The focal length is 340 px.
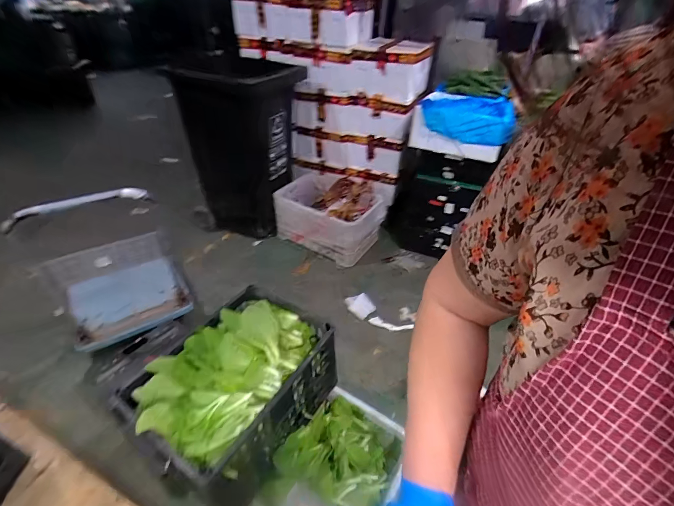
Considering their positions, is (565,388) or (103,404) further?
(103,404)

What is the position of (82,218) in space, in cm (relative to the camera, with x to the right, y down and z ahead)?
(-136.4, -18.3, 179.8)

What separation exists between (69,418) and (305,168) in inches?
60.96

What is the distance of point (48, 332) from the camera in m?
1.341

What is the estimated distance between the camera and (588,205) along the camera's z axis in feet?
0.601

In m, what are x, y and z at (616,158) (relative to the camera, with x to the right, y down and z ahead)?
(0.149, -0.050, 0.180)

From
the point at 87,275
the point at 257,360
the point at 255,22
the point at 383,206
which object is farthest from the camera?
the point at 383,206

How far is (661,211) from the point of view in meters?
0.164

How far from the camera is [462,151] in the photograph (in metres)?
1.518

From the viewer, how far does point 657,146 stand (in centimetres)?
16.8

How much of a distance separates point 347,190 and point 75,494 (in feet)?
5.328

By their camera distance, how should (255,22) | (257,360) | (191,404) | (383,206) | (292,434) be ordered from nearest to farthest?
(191,404) < (257,360) < (292,434) < (255,22) < (383,206)

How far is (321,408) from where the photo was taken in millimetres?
1004

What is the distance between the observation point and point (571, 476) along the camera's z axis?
191 millimetres

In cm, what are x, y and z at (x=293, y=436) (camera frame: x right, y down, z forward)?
(-11.9, 50.2, 92.0)

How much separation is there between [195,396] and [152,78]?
2.346 meters

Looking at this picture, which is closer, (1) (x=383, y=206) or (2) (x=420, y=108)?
(2) (x=420, y=108)

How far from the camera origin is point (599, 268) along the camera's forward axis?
0.617ft

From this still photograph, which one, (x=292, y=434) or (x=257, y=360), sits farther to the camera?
(x=292, y=434)

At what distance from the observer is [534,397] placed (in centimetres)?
21.0

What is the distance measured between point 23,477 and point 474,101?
2160mm

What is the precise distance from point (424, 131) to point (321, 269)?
2.764 feet

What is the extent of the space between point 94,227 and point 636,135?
227.2 cm
